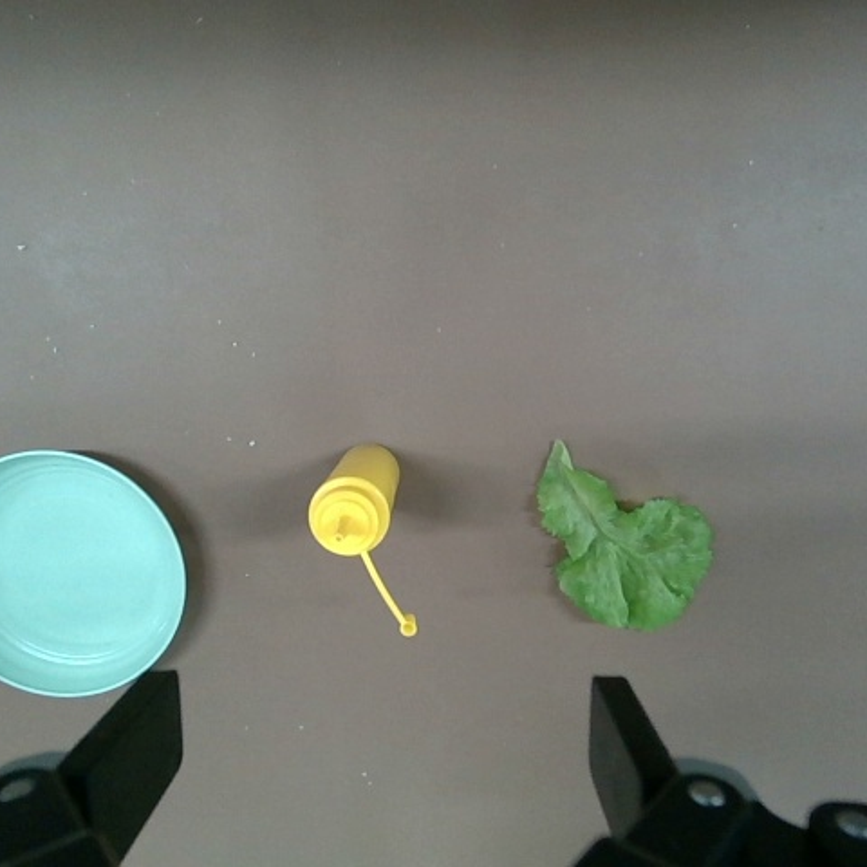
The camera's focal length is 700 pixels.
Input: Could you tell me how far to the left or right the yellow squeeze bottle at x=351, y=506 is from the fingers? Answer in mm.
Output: 36 millimeters left to line up with the yellow squeeze bottle at x=351, y=506.
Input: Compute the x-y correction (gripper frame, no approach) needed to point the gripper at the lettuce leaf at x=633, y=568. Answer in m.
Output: The sideways and vertical offset from the gripper's axis to the lettuce leaf at x=633, y=568 is 0.168 meters right and 0.089 meters down.
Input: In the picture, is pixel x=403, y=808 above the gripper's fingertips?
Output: No.
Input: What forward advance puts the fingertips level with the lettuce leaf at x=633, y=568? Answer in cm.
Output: About 37.9 centimeters.
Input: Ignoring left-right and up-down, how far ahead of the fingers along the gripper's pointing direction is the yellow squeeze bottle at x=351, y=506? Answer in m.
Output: Still 0.236 meters.
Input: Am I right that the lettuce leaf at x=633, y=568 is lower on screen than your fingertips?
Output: No.
